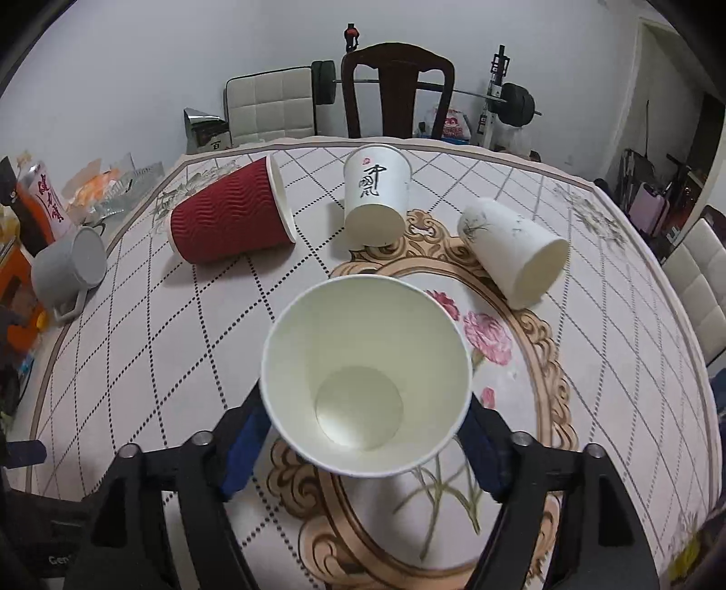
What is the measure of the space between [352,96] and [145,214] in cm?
83.5

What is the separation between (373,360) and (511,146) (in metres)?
2.05

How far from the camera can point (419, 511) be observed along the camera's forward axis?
0.421 feet

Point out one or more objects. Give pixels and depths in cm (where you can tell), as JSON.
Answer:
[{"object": "white paper cup", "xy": [365, 376], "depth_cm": 16.7}, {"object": "grey mug", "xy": [68, 268]}, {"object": "red ribbed cup", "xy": [231, 218], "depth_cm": 19.8}]

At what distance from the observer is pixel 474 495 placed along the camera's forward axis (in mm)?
132

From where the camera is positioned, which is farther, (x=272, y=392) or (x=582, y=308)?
(x=582, y=308)

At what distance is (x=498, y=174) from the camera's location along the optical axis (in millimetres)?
372

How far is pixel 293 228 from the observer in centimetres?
26.5

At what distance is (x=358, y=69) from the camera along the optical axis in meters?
1.44

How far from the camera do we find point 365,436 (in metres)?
0.15

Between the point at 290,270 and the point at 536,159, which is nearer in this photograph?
the point at 290,270

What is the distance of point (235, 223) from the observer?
201 mm

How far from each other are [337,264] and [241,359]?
11.3 cm

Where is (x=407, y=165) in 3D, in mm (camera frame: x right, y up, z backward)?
(48, 145, -257)

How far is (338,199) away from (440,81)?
6.652 ft

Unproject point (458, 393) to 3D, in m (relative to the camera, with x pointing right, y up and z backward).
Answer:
(0.034, -0.029, -0.090)

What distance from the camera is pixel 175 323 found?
0.20m

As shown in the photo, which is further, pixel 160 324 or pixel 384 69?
pixel 384 69
